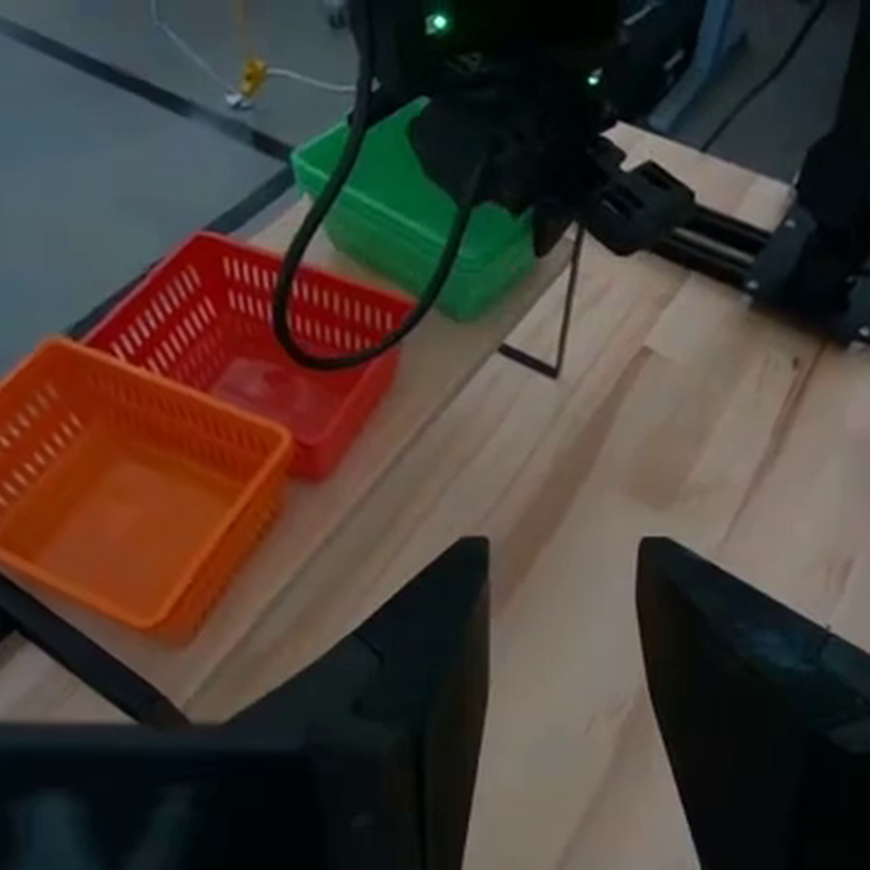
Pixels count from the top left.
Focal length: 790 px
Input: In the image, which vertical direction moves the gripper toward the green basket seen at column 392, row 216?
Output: Up.
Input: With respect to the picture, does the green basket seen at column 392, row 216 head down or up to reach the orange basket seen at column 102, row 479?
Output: Down.
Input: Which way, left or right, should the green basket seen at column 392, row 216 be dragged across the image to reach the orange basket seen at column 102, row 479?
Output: Left.
